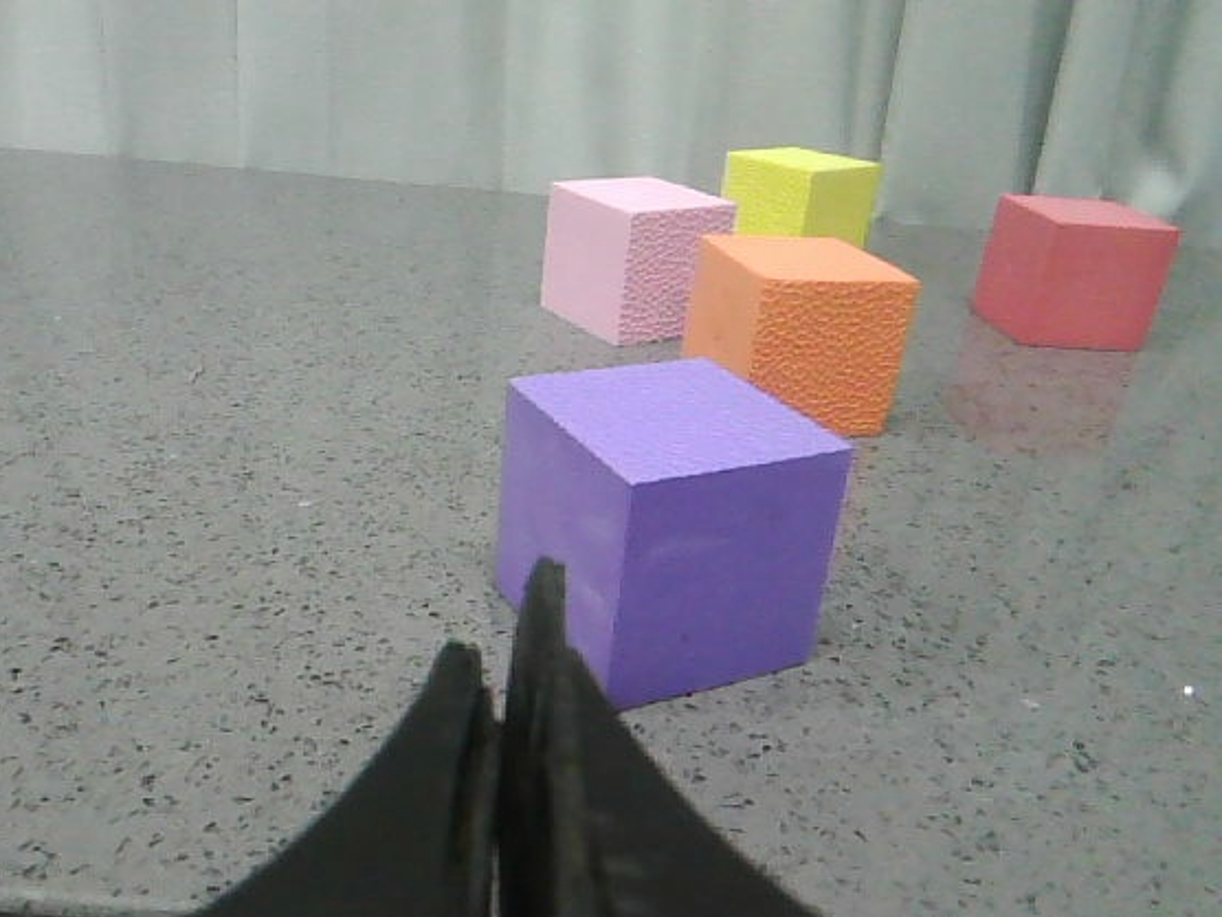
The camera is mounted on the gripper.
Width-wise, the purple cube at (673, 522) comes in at eight centimetres.
